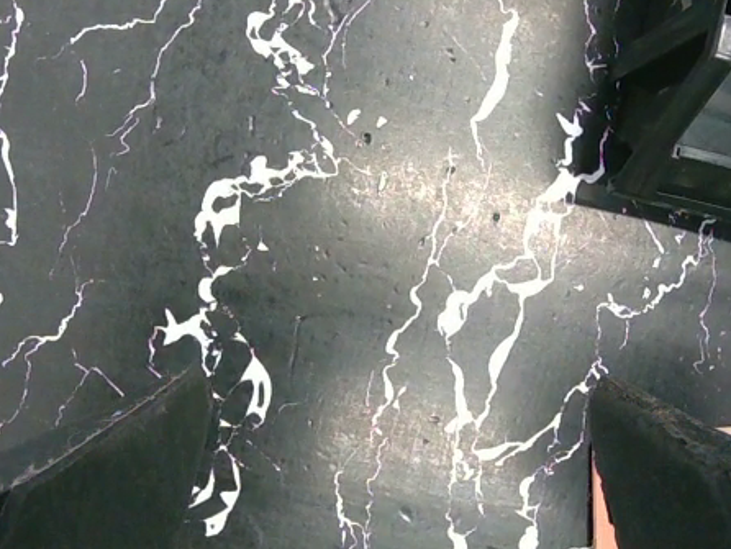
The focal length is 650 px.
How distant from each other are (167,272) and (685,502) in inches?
8.52

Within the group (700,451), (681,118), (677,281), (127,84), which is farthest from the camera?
(677,281)

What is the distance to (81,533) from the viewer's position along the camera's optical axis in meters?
0.09

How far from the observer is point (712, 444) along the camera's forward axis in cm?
9.5

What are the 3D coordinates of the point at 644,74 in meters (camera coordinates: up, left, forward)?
(0.077, -0.107, 0.243)

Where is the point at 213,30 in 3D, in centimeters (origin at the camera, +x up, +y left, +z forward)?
(9.7, 6.0, 26.2)

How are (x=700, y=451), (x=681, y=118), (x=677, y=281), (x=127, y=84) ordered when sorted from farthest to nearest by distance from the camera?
1. (x=677, y=281)
2. (x=127, y=84)
3. (x=681, y=118)
4. (x=700, y=451)

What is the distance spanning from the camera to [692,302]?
0.28 metres

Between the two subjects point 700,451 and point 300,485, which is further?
point 300,485

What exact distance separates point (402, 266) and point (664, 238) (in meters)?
0.12

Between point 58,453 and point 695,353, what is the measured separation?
27.3cm

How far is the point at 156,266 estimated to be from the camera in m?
0.26

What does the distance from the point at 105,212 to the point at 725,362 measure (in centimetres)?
27.9

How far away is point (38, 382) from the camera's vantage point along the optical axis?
0.26 m

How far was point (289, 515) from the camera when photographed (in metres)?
0.27

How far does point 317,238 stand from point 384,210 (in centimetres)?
3.0

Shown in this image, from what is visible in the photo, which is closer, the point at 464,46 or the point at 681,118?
the point at 681,118

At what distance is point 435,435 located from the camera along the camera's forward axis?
0.906ft

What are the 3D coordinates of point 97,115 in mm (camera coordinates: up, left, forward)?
(62, 105, 260)

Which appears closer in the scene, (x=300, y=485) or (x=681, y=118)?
(x=681, y=118)

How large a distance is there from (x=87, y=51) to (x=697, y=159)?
23.6cm

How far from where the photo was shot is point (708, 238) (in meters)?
0.28

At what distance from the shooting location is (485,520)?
0.917ft
